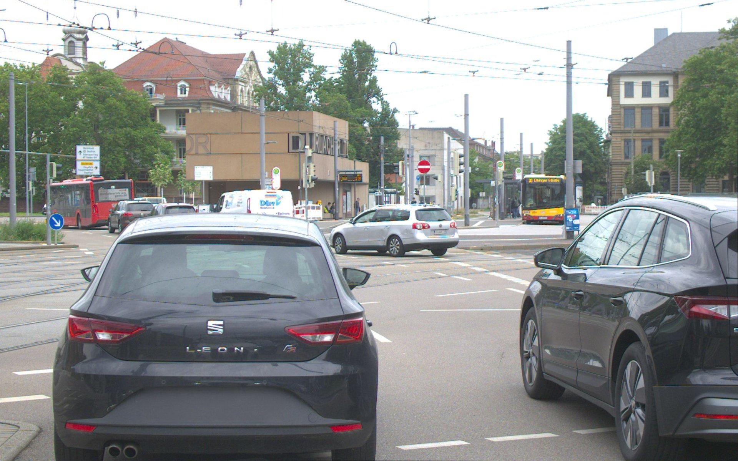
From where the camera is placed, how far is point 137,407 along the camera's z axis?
20.3ft

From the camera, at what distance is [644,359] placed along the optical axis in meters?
7.61

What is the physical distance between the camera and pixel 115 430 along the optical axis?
626 centimetres

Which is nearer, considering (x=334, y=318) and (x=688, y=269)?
(x=334, y=318)

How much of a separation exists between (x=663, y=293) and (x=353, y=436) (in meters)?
2.18

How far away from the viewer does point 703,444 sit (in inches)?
265

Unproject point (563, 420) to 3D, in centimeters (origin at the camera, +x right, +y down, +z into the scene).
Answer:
(141, 139, 945)

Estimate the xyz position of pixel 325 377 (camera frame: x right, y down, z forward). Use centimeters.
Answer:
(-20, 72, 633)

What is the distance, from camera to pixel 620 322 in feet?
26.5

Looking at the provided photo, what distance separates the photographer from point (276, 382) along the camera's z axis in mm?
6248

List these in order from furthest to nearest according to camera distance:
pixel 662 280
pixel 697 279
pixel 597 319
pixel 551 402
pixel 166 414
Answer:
pixel 551 402 > pixel 597 319 > pixel 662 280 > pixel 697 279 > pixel 166 414

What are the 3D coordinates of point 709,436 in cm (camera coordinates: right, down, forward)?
(170, 104, 652)

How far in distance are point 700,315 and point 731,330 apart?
0.17 m

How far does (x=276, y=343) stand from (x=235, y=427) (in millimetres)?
435

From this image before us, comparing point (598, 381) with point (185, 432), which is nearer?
point (185, 432)

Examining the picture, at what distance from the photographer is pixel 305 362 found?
20.7ft

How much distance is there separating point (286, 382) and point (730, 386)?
88.2 inches

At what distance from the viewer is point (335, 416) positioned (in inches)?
246

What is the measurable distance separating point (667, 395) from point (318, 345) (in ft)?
6.70

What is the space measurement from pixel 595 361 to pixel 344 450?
2952 millimetres

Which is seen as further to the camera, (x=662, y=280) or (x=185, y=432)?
(x=662, y=280)

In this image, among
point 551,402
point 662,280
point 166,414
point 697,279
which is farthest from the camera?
point 551,402

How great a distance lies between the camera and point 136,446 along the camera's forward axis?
6.17 meters
